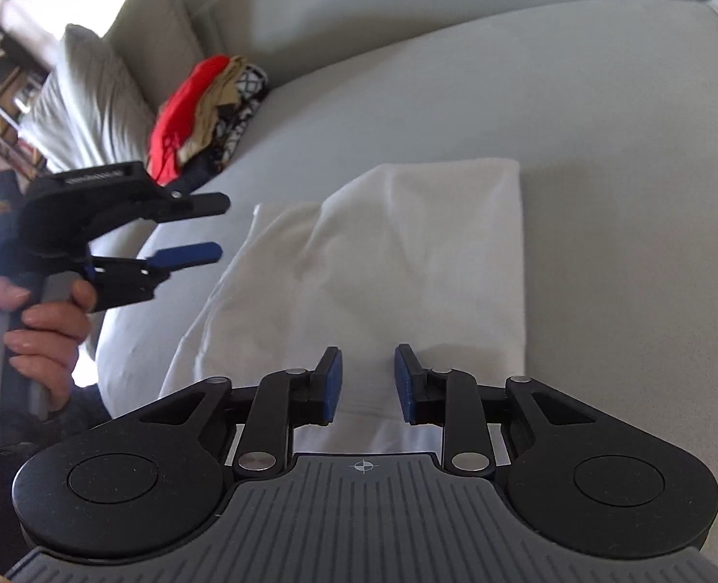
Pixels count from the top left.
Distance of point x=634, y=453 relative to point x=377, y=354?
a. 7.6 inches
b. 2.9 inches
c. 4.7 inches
c
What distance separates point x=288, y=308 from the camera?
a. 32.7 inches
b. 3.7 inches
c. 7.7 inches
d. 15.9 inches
c
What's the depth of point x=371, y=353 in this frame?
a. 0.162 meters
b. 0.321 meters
a
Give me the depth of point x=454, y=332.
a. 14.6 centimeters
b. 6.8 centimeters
a
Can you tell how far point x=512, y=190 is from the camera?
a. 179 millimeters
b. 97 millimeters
a
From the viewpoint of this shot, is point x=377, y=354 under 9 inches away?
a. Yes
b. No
a
